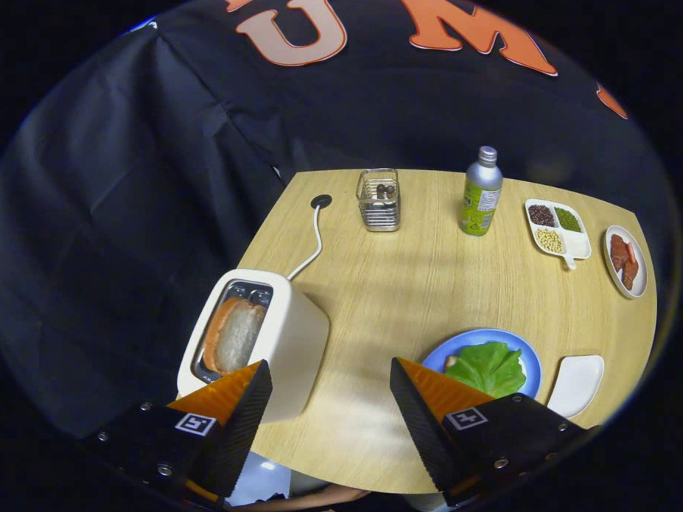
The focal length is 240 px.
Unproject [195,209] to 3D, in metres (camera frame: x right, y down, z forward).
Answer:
(-0.516, -0.197, 0.736)

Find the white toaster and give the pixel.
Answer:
[285, 337]

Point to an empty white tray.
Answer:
(576, 381)

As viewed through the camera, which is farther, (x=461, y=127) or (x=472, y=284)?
(x=461, y=127)

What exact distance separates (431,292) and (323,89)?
2.194 ft

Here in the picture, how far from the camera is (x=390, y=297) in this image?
40.4 cm

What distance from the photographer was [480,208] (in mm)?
354

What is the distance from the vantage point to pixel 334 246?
1.665 feet

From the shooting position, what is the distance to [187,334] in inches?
28.24

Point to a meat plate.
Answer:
(625,261)

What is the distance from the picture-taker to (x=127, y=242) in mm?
513

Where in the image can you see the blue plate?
(532, 367)

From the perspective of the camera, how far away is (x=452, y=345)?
0.983ft

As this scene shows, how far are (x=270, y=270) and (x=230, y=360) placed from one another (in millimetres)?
317

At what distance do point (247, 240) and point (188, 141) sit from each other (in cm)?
52.3

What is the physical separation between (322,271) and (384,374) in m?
0.253

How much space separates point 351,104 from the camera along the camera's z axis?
563mm

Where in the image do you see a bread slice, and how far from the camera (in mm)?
[233,334], 234 mm

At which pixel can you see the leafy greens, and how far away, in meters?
(488,367), 0.255 meters

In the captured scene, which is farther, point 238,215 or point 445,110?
point 238,215

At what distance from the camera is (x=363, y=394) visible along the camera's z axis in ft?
1.013

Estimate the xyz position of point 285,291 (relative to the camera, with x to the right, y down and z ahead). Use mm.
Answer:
(-62, 45, 260)

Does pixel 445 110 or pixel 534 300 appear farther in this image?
pixel 445 110
